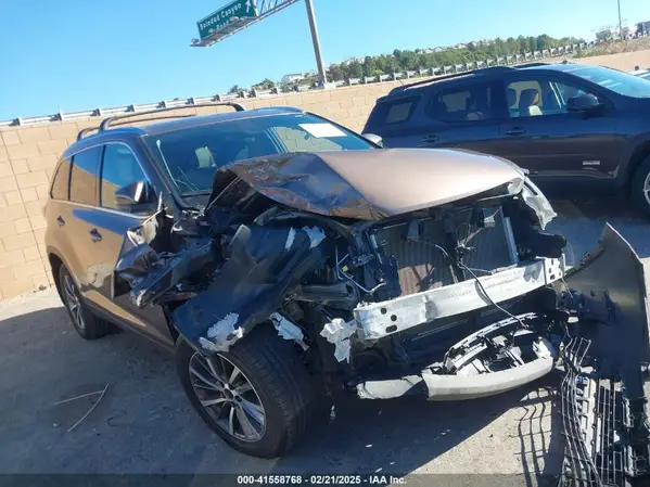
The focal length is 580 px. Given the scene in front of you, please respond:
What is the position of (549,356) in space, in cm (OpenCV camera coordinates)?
(118, 59, 304)

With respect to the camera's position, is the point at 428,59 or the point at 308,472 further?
the point at 428,59

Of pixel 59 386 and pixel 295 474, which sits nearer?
pixel 295 474

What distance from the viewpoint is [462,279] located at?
10.2 feet

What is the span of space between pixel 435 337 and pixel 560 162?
4240 mm

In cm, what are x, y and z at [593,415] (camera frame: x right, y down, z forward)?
(128, 83, 277)

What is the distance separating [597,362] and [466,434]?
804 mm

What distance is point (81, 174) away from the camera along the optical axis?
4928 millimetres

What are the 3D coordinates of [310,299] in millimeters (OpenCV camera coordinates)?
(-68, 271, 2775)

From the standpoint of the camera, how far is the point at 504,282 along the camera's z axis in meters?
2.97

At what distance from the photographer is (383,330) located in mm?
2580

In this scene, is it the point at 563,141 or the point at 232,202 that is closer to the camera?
the point at 232,202

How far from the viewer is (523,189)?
3270mm

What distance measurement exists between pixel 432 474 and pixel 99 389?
8.99 feet

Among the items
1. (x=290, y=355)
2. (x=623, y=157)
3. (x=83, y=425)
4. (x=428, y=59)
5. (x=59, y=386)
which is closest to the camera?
(x=290, y=355)

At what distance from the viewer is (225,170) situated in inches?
128

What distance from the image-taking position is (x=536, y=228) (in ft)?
11.2

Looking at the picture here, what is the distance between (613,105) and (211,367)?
202 inches

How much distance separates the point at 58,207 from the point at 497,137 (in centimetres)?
490

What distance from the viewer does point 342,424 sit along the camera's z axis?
11.0 feet

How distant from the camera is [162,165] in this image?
3.84m

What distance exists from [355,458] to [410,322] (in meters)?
0.91

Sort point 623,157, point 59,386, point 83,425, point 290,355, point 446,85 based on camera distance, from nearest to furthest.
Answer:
point 290,355
point 83,425
point 59,386
point 623,157
point 446,85
